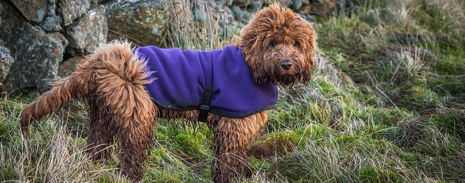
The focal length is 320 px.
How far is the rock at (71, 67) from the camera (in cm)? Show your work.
Edge pixels: (57, 74), (85, 57)
Physical size: about 44.5 cm
Size in pixels = sqrt((85 - 57)^2 + (74 - 57)^2) = 33 px
Distance from the camera = focal length * physical size / size in pixels = 320 * 44.5 / 33 = 431.5 cm
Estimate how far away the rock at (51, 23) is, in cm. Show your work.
Edge pixels: (38, 25), (60, 25)
Physical size: about 27.8 cm
Size in pixels = 60 - 38 = 22 px
Distance from the camera = focal length * physical size / size in pixels = 320 * 27.8 / 22 = 404.4 cm
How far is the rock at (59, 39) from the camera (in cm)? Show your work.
Edge pixels: (48, 33), (65, 47)
Physical size: about 29.1 cm
Size in pixels = sqrt((65 - 48)^2 + (47 - 33)^2) = 22 px
Distance from the camera = focal length * physical size / size in pixels = 320 * 29.1 / 22 = 423.3 cm
